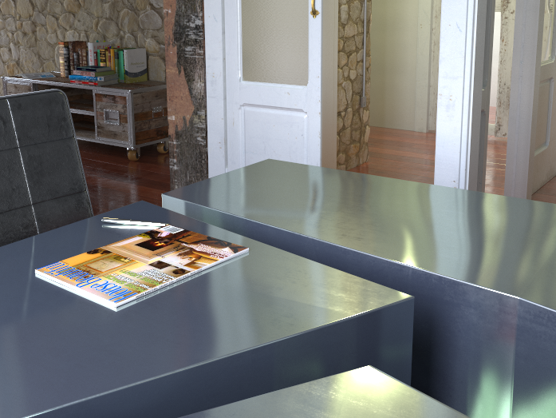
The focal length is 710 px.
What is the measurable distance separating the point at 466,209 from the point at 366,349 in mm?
577

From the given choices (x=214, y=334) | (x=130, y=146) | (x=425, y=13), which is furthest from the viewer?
(x=425, y=13)

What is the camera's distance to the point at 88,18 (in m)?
5.41

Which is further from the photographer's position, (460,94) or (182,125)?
(182,125)

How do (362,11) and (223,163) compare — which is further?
(362,11)

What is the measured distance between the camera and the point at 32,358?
3.11ft

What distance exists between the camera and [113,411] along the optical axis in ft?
2.89

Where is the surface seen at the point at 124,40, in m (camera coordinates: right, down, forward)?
(-1.16, -1.27, 5.25)

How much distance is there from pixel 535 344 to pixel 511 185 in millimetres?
2814

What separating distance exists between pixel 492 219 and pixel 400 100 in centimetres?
444

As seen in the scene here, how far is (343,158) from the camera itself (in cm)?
448

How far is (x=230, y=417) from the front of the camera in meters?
0.82

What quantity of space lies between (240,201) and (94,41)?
4240 mm

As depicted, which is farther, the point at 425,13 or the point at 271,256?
the point at 425,13

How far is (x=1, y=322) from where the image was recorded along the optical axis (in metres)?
1.05

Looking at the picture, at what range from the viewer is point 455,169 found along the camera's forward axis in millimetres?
2658

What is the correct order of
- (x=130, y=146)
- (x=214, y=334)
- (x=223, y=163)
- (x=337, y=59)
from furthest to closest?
(x=130, y=146) → (x=337, y=59) → (x=223, y=163) → (x=214, y=334)

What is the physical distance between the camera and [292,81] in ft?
9.87

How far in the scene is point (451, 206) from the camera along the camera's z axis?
1.57 meters

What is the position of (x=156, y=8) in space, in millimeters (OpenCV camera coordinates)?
(-875, -1441, 4980)

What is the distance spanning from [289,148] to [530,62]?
140 centimetres

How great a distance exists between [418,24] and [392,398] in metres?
5.07

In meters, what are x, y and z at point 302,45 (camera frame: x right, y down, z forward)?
(0.10, -0.69, 2.93)
